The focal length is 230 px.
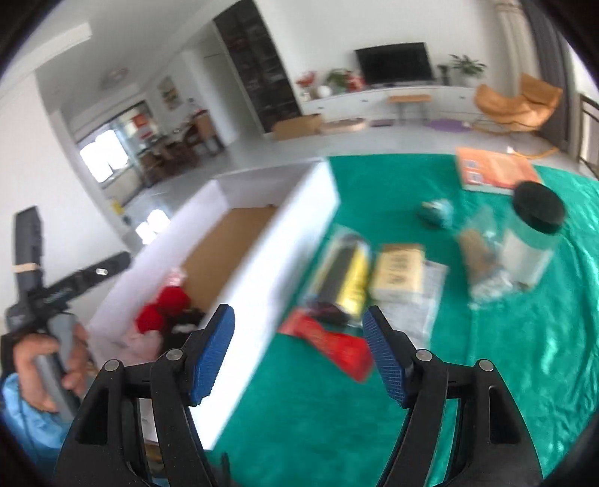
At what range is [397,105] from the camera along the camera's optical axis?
2073 mm

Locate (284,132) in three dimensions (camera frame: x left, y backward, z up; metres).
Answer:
(0.152, -2.763, 1.504)

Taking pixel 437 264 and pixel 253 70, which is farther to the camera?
pixel 253 70

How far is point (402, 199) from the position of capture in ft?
1.264

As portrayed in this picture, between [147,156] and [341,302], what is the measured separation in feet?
16.658

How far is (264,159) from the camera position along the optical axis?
2532 mm

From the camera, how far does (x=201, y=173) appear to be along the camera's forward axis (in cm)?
318.2

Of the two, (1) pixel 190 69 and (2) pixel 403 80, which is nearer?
(2) pixel 403 80

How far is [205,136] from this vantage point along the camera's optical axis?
3.589 metres

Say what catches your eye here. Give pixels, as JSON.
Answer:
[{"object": "table", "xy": [505, 355]}]

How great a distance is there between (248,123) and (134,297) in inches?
175.77

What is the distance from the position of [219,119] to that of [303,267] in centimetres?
422.7

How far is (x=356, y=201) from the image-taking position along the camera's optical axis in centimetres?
42.6

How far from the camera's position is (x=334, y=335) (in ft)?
0.726

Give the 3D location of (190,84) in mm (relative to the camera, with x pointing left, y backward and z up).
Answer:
(1881, -3040, 2918)

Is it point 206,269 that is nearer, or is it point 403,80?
point 206,269

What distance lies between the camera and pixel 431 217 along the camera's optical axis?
0.311 m

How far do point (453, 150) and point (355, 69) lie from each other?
64.89 inches
